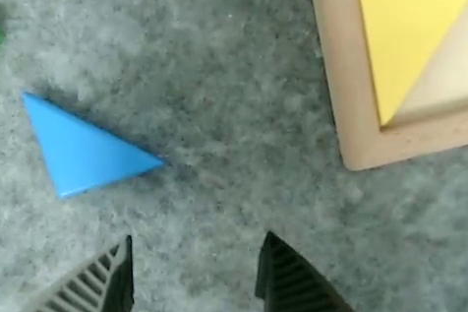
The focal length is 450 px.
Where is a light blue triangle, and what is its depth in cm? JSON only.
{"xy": [82, 150], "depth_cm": 13.4}
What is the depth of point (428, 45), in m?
0.120
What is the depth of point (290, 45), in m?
0.134
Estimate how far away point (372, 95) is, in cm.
12.5
